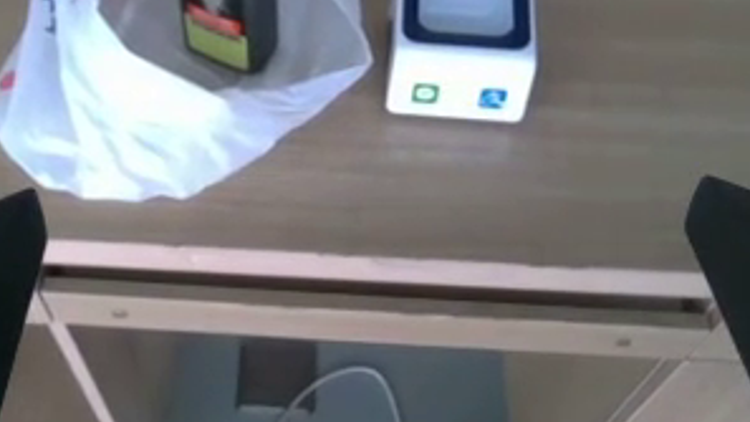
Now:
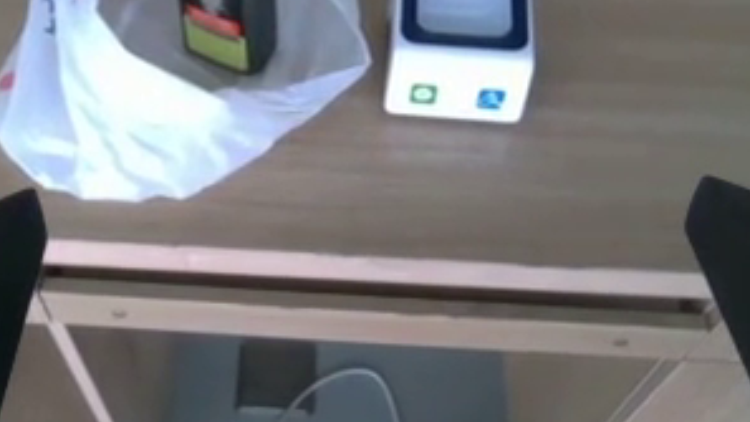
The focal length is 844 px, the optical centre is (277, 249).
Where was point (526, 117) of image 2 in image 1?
[528, 117]
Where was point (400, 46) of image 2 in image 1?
[402, 46]
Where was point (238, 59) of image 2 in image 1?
[239, 58]
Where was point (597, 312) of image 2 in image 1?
[598, 311]
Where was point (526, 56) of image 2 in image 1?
[528, 56]
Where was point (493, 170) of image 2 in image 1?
[495, 170]
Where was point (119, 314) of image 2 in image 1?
[120, 314]
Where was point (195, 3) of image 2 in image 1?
[196, 2]
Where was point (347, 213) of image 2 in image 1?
[348, 213]
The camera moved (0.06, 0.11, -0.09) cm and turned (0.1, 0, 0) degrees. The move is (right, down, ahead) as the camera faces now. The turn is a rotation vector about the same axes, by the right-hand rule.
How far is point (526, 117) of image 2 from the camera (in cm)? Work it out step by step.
Same point in image 1: (528, 117)
Lens distortion: small
With the camera's turn undone = (528, 117) rotated by (-0.1, 0, 0) degrees = (528, 119)
Shift in x = 528 - 526 = 2 px, too small to triangulate
Estimated depth: about 58.6 cm
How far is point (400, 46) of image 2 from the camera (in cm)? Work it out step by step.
Same point in image 1: (402, 46)
Lens distortion: small
With the camera's turn undone = (402, 46) rotated by (-0.1, 0, 0) degrees = (402, 48)
Shift in x = 402 - 400 = 2 px, too small to triangulate
Estimated depth: about 54.6 cm
